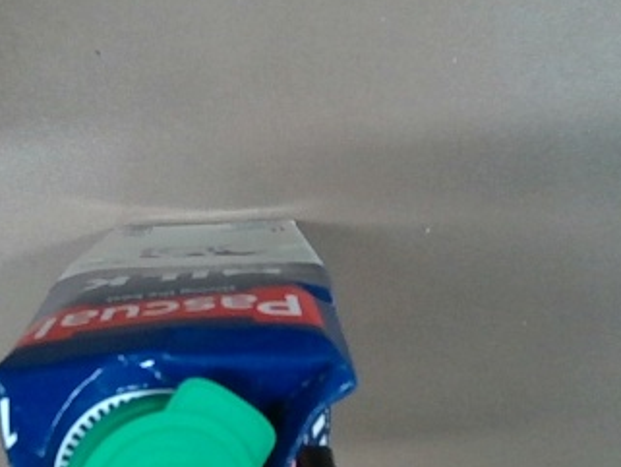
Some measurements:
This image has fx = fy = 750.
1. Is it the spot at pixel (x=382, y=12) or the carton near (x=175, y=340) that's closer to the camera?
the carton near (x=175, y=340)
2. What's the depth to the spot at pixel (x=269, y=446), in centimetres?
11.4 centimetres
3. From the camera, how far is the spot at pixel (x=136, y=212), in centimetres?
30.2 centimetres
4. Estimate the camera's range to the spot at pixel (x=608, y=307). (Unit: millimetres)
330 millimetres
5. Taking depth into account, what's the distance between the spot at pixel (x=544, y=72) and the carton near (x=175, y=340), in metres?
0.241 metres
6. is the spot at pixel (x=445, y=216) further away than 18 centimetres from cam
yes
